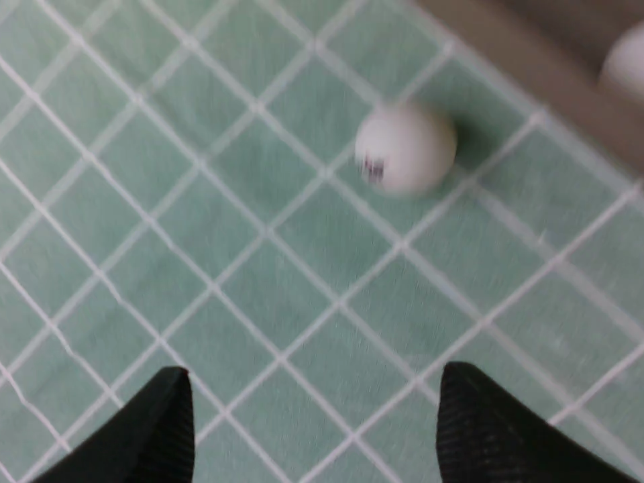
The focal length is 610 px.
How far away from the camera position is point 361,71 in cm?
26.6

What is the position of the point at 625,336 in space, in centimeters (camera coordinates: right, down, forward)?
(11.8, 3.7, 24.3)

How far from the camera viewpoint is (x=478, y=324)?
256 millimetres

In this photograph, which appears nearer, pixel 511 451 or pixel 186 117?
pixel 511 451

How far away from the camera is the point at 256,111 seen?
276 millimetres

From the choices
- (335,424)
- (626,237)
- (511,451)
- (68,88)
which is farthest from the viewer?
(68,88)

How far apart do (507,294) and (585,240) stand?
3.6 cm

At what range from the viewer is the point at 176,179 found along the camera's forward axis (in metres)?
0.285

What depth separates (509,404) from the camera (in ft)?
0.316

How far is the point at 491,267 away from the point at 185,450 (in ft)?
0.571

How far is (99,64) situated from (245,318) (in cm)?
14.2

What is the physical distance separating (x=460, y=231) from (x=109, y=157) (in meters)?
0.169

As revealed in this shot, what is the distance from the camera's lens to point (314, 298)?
0.889ft

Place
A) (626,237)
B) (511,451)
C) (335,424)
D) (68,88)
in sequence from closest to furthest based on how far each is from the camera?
1. (511,451)
2. (626,237)
3. (335,424)
4. (68,88)

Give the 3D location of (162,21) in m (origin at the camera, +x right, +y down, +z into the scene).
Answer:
(-0.075, -0.104, 0.286)

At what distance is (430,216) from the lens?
0.851ft

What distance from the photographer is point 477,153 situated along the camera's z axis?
25.5 centimetres

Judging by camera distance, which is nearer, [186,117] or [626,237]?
[626,237]

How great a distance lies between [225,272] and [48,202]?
0.100 metres

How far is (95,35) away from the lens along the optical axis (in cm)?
29.4

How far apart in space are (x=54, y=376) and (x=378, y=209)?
18.3 centimetres

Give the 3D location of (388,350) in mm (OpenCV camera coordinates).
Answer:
(29, 47, 264)

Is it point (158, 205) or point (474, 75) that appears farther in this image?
point (158, 205)
